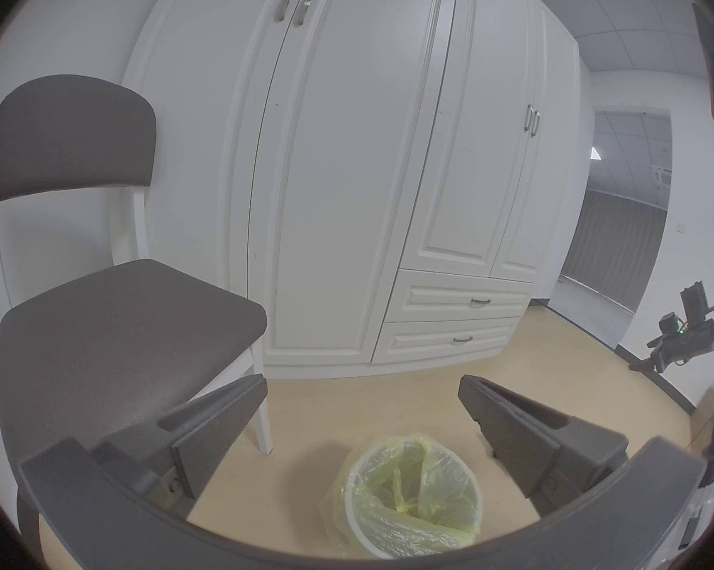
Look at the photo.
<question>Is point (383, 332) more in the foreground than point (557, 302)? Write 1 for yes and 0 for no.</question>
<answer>1</answer>
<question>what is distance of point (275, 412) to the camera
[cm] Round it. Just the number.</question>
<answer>57</answer>
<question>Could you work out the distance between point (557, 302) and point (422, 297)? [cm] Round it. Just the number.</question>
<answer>287</answer>
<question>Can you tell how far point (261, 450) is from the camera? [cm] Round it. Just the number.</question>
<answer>44</answer>
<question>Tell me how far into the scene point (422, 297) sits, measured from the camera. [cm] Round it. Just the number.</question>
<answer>67</answer>
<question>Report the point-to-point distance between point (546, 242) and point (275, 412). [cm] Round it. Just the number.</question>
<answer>125</answer>
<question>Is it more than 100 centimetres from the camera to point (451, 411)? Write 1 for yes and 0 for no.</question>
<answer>0</answer>
